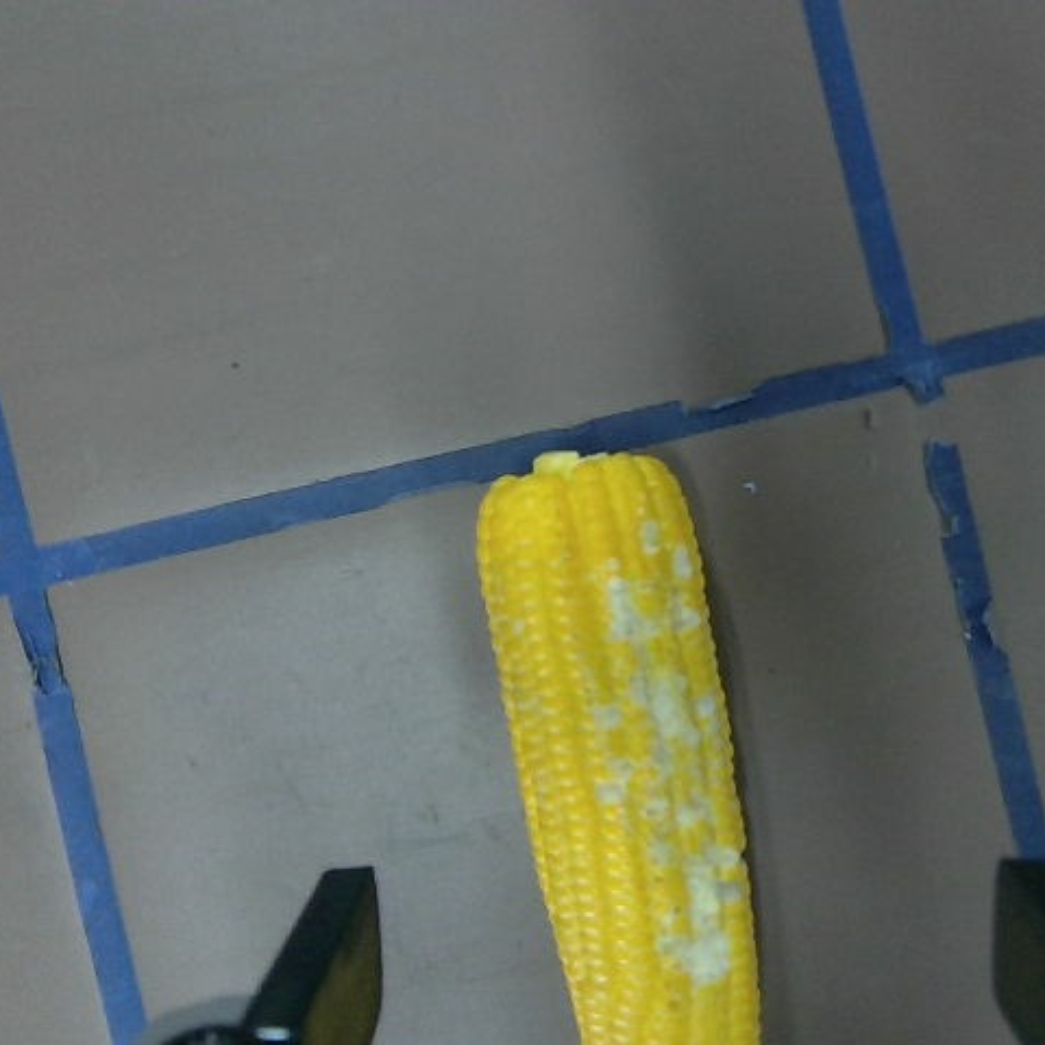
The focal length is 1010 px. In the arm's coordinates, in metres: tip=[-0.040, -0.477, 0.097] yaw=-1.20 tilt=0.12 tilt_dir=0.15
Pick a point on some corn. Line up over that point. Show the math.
Corn: at (630, 763)
Spot straight below the gripper: (650, 791)
Gap right in the picture ≈ -0.004 m
Gap up in the picture ≈ 0.006 m
Picture right, in the arm's axes = (cos(yaw), sin(yaw)) = (cos(-1.20), sin(-1.20)) = (0.362, -0.932)
Picture up, in the arm's axes = (-sin(yaw), cos(yaw)) = (0.932, 0.362)
Move = gap right · picture right + gap up · picture up = -0.004 · (0.362, -0.932) + 0.006 · (0.932, 0.362) = (0.004, 0.006) m
Goal = tip + move = (-0.040, -0.477) + (0.004, 0.006) = (-0.036, -0.471) m
Distance to move = √(0.004² + 0.006²) = 0.007 m
Already lined up (within 0.02 m)? 0.007 < 0.02, so yes
